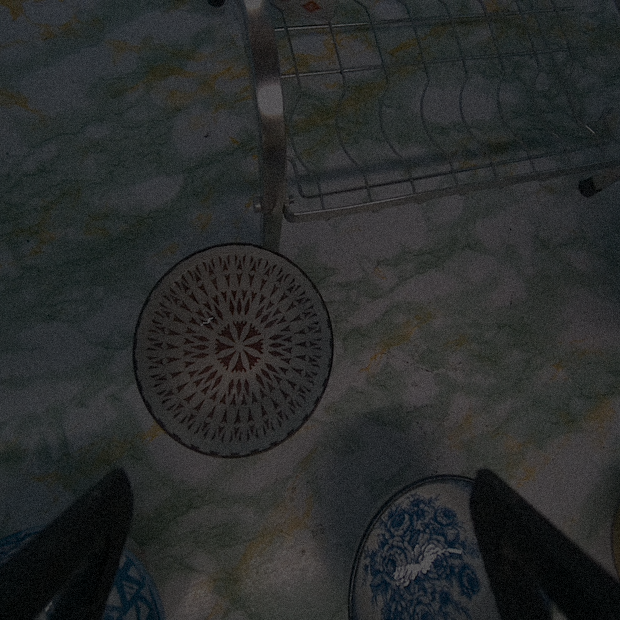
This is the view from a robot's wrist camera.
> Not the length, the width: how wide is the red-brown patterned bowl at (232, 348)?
116 mm.
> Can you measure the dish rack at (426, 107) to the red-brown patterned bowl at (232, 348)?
272 mm.
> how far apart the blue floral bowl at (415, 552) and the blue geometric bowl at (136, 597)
177 mm.
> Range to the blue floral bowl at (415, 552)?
240 mm.
